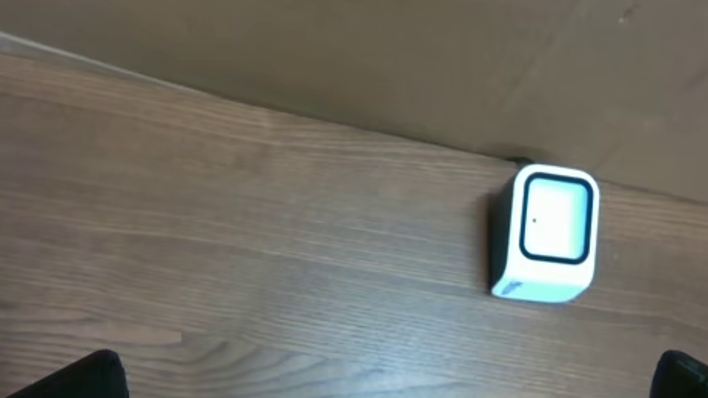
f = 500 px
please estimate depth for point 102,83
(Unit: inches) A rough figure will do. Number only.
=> 22
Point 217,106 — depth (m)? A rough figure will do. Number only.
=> 0.56
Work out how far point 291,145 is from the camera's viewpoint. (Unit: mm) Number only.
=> 557
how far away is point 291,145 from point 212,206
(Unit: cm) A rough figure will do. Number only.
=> 11
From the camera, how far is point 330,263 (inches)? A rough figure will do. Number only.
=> 20
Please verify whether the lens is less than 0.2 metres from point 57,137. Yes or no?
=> No
